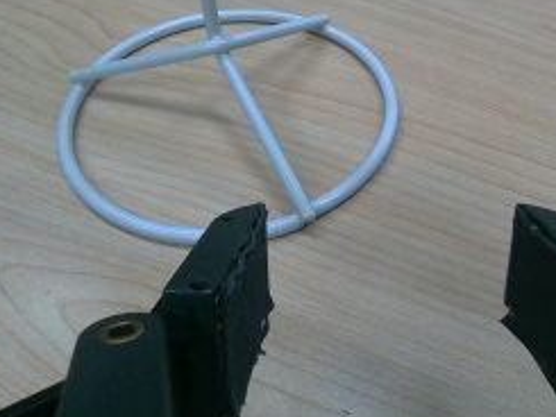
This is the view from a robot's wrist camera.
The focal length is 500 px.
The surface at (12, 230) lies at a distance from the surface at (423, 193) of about 14.4 cm.
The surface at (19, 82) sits 23.2 cm from the camera.
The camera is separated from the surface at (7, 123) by 21.6 cm.
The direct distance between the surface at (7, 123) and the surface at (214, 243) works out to 16.8 cm.
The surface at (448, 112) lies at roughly 20.1 cm from the camera.
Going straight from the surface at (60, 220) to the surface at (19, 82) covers 8.5 cm.
